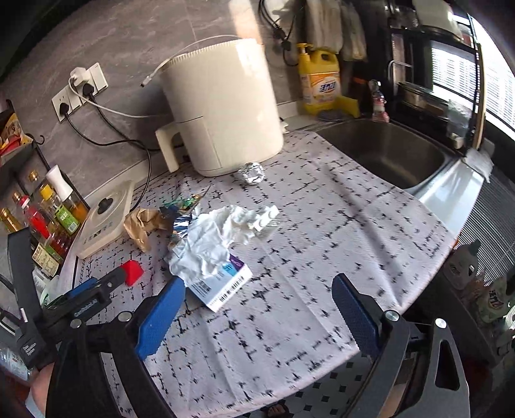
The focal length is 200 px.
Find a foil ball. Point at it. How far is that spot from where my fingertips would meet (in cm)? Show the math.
Where the fingertips would meet: pixel (258, 274), depth: about 12.9 cm
Foil ball: pixel (252, 171), depth: about 33.3 cm
Ahead = object depth - fingertip depth = 33.3 - 12.9 = 20.4 cm
Right of the fingertips: about -1.0 cm
Down from the fingertips: about -12.0 cm
Total distance = sqrt(ahead^2 + right^2 + down^2) = sqrt(20.4^2 + (-1.0)^2 + (-12.0)^2) = 23.7 cm
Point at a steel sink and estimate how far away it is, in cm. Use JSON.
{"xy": [386, 154], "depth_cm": 51.0}
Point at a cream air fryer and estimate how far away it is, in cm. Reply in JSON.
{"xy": [222, 106], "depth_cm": 29.2}
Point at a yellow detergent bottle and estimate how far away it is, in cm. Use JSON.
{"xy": [318, 77], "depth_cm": 46.3}
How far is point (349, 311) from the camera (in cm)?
8.6
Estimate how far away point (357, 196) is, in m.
0.272
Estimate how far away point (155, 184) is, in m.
0.461
